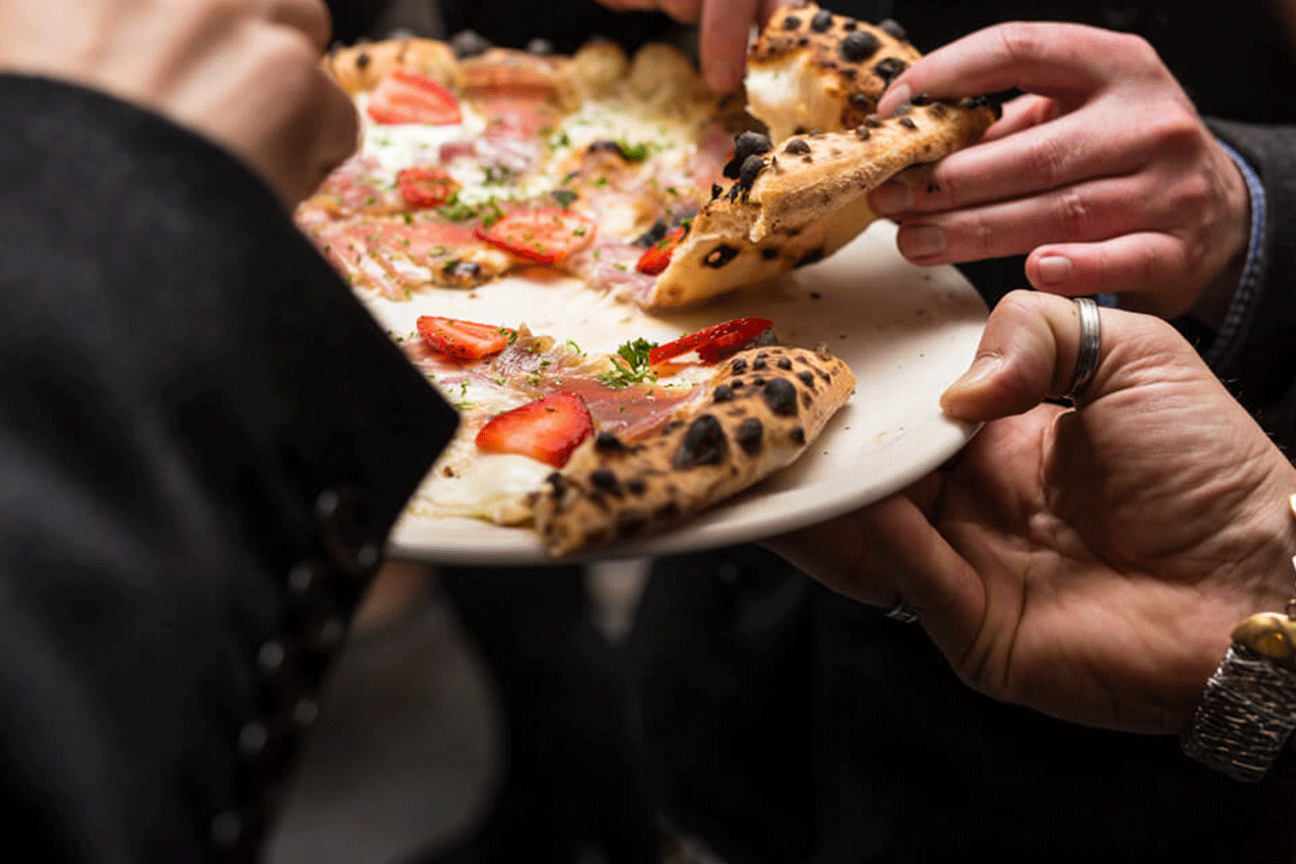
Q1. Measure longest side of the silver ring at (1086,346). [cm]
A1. Roughly 2.3 cm.

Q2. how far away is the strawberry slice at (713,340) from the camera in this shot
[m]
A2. Roughly 0.351 m.

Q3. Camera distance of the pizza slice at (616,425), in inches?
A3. Roughly 12.4 in.

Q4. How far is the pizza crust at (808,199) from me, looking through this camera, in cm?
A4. Roughly 33.7 cm.

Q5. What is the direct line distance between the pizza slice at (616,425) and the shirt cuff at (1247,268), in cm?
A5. Roughly 18.7 cm.

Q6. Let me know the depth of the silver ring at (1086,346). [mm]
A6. Roughly 327 mm.

